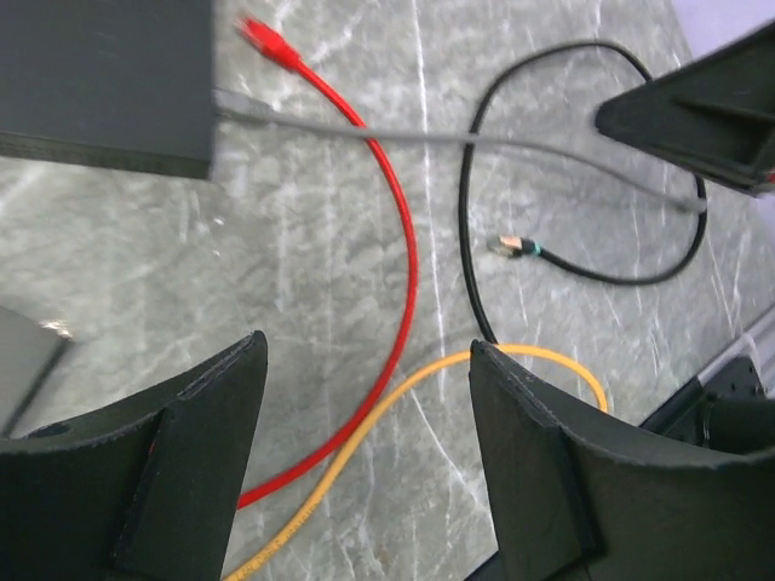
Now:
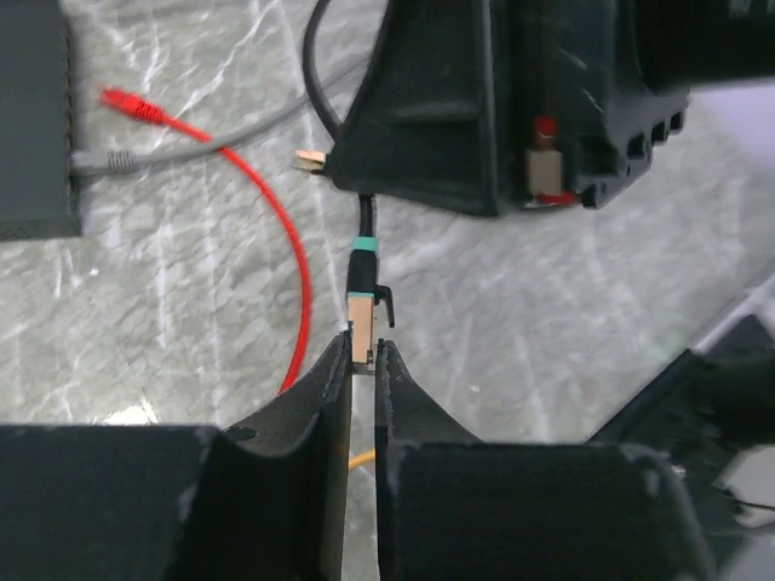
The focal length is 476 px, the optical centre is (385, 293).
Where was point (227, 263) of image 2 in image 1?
[343, 234]
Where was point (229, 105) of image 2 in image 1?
[355, 66]
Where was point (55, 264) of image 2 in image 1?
[181, 206]
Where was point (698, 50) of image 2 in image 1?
moved
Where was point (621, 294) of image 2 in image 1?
[652, 322]
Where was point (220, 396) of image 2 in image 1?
[330, 368]
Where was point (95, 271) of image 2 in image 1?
[220, 221]
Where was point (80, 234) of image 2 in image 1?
[207, 177]
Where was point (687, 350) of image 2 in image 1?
[692, 379]
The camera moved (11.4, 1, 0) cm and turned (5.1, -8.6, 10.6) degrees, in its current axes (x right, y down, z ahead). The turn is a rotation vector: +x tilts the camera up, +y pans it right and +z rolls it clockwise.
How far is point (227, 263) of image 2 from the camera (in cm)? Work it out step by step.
In image 1: (343, 234)
Lens distortion: small
Corrected for the turn = (343, 234) rotated by (-5.1, 8.6, -10.6) degrees = (408, 279)
Shift in x = 408 - 227 = 181 px
Pixels from centre = 408 - 385 = 23 px
Depth = (focal length * move right - pixels from centre * move ahead) / shift = (476 * 11.4 - 23 * 0) / 181 = (5426.4 - 0) / 181 = 5426.4 / 181 = 30.0 cm
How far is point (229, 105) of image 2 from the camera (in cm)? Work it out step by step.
In image 1: (355, 66)
Lens distortion: small
Corrected for the turn = (355, 66) rotated by (-5.1, 8.6, -10.6) degrees = (390, 119)
Shift in x = 390 - 229 = 161 px
Pixels from centre = 390 - 385 = 5 px
Depth = (focal length * move right - pixels from centre * move ahead) / shift = (476 * 11.4 - 5 * 0) / 161 = (5426.4 - 0) / 161 = 5426.4 / 161 = 33.7 cm
